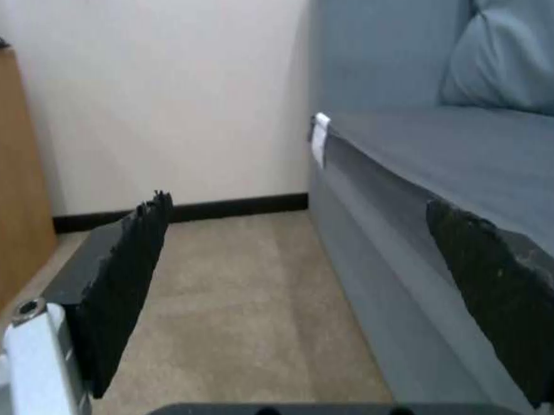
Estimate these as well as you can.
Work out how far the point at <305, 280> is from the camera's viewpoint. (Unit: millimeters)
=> 790 mm
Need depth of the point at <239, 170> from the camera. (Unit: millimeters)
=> 1059 mm
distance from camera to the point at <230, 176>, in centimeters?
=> 105.8 cm
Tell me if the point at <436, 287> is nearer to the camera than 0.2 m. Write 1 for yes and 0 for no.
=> 0
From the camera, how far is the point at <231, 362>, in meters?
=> 0.583 m
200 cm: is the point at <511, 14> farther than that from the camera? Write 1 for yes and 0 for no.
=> 0
